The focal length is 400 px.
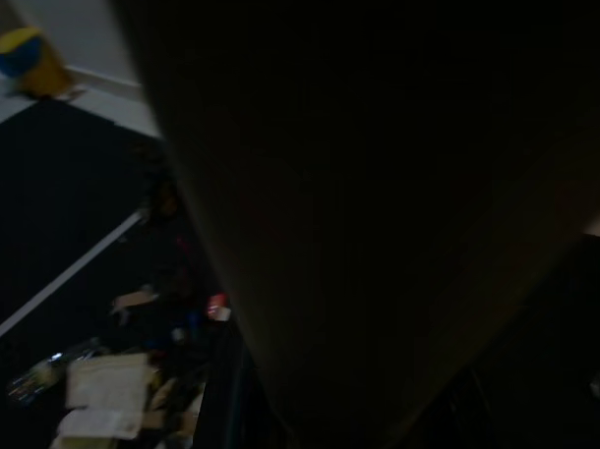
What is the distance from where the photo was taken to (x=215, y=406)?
0.065 meters

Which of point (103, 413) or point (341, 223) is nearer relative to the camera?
point (341, 223)

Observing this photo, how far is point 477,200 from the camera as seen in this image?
0.127 feet

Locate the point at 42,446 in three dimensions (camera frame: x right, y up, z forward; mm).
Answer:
(-431, -373, 662)

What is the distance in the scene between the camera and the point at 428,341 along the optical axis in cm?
4.9

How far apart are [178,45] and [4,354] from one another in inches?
38.81

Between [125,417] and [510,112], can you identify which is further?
[125,417]

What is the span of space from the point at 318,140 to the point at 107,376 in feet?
2.574

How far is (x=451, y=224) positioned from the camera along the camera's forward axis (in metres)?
0.040

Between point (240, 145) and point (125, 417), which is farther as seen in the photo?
point (125, 417)

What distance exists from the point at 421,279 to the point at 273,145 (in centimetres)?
2.1

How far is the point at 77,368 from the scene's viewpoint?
2.325 feet

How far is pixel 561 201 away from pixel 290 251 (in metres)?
0.029

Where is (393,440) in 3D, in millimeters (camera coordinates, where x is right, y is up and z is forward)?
(16, -38, 68)

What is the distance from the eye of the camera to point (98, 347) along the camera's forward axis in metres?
0.750

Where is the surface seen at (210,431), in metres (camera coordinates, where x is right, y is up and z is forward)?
(-0.014, -0.033, 0.062)

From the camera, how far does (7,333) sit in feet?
2.687

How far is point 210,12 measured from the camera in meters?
0.036

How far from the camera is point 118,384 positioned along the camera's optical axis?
681 millimetres
